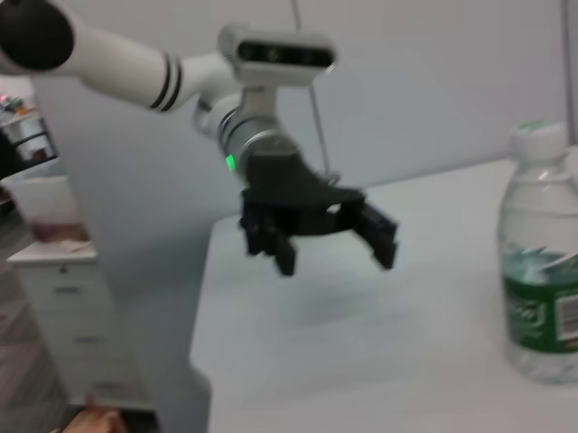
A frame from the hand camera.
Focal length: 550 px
How much distance lies between the white cabinet at (73, 316) and the spot at pixel (129, 236), point to point? Report lengths in centimetres. -> 88.1
how far the spot at pixel (139, 126) from the spot at pixel (534, 136)
Report lengths in centimetres. -> 61.6
The white cabinet at (73, 316) and the spot at pixel (139, 126): which is further from the camera? -> white cabinet at (73, 316)
What is the true 3D distance from the spot at pixel (358, 55) to the spot at pixel (496, 196)? Report lengths in centimetres. -> 28.6
Compute the depth of the spot at pixel (534, 136) in camera coordinates. Report lengths in centimetres. -> 32.9
